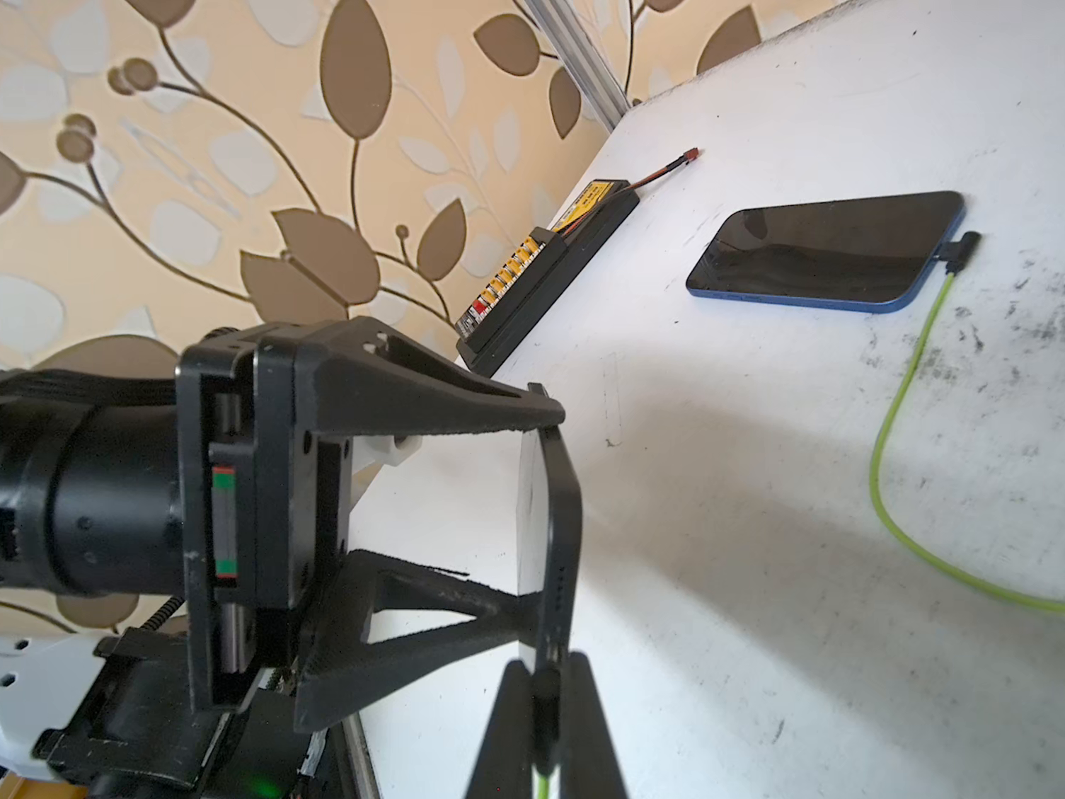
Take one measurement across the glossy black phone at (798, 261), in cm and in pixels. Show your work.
Actual size ≈ 14.8 cm
Edges: (691, 271), (937, 249)
Apparent size = sqrt((937 - 691)^2 + (271 - 249)^2) = 247 px
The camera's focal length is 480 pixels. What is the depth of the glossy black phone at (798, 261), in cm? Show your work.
Distance from the camera = focal length * actual size / apparent size = 480 * 14.8 / 247 = 28.8 cm
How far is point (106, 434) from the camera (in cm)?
14.2
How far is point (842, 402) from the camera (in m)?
0.233
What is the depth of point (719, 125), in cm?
47.9
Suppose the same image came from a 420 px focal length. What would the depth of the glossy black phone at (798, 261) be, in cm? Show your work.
Distance from the camera = focal length * actual size / apparent size = 420 * 14.8 / 247 = 25.2 cm
